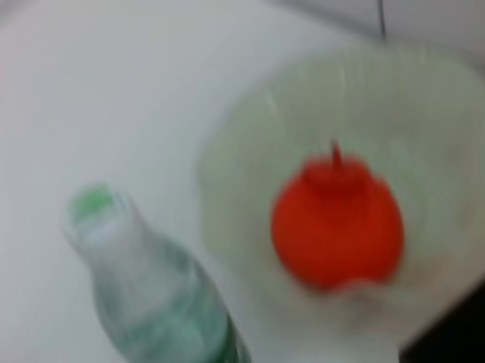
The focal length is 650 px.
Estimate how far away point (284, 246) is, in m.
0.421
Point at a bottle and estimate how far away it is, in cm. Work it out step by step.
Location: (163, 314)
Endpoints: (110, 338), (208, 280)
Apparent size = √((208 - 110)² + (338 - 280)²) = 114 px
Actual size ≈ 5.5 cm
Distance from the camera = focal length × actual size / apparent size = 650 × 5.5 / 114 = 31.4 cm
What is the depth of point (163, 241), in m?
0.316
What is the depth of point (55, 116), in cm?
63.2
